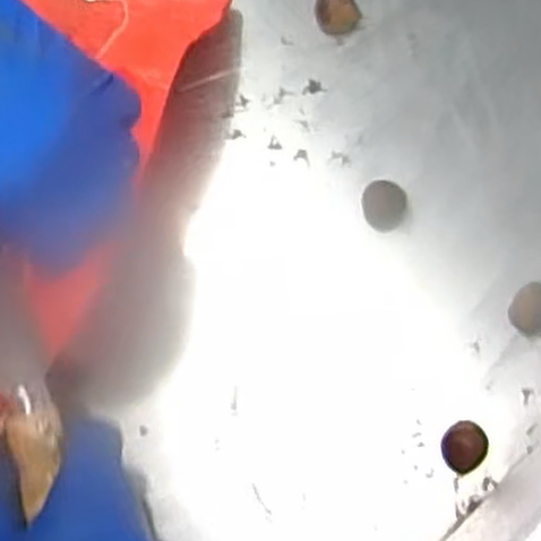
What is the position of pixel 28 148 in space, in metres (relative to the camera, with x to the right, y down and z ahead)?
(-0.081, -0.041, 0.302)

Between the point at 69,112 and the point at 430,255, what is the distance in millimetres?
214

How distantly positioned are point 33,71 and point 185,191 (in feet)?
0.578

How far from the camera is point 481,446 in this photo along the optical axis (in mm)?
418

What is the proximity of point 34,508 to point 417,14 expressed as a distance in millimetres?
320

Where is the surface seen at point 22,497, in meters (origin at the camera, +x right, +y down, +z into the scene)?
(-0.095, 0.087, 0.353)

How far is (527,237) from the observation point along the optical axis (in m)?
0.451

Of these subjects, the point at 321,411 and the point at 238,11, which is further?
the point at 238,11

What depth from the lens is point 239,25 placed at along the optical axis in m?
0.489

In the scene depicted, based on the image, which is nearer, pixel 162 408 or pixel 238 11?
pixel 162 408

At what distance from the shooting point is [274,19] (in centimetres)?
48.9

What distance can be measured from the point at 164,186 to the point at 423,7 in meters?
0.176

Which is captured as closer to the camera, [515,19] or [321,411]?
[321,411]

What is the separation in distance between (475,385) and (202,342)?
137mm

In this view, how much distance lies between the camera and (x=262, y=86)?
479 millimetres

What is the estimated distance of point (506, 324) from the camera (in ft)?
1.436

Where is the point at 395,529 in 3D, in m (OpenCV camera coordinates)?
(0.057, 0.118, 0.415)

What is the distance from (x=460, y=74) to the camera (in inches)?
18.79

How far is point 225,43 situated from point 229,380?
7.21 inches

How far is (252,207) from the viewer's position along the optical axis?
46.8 centimetres

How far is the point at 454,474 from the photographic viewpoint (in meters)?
0.420
